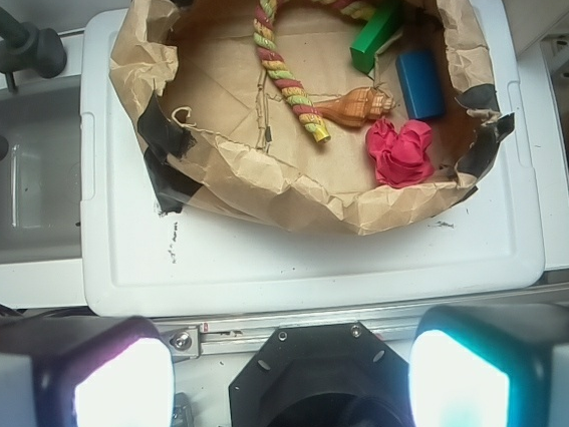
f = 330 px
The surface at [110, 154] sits 30 centimetres from the camera.
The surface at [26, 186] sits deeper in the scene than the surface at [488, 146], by 12 centimetres.
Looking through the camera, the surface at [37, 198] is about 31 centimetres away.
